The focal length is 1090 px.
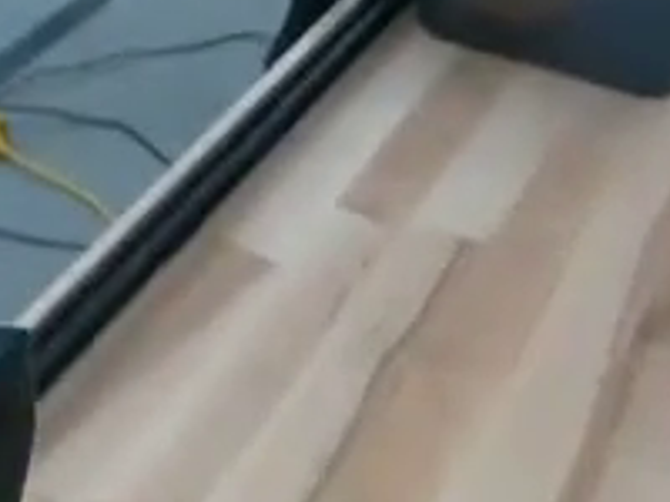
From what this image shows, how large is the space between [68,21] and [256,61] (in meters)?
0.408

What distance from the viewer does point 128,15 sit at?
2.208 meters

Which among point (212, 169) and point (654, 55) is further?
point (654, 55)

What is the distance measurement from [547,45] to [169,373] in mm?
336

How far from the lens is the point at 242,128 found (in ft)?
2.075

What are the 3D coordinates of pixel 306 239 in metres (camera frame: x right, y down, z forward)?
(-0.016, -0.007, 0.592)

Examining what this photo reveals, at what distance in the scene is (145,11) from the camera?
2.220 m

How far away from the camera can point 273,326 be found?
0.547 metres

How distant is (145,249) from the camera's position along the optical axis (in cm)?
56.6

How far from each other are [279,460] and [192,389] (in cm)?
5.7

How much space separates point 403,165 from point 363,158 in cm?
2.4

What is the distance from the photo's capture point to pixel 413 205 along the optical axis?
2.007ft

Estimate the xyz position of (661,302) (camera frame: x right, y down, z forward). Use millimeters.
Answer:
(168, 26, 566)

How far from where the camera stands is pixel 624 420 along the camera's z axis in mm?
514

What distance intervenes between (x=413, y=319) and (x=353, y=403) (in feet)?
0.201

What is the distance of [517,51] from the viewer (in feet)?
2.312

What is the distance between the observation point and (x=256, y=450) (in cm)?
49.6

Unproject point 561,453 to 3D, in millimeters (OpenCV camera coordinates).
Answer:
(102, 91, 500)

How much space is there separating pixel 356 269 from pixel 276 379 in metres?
0.084
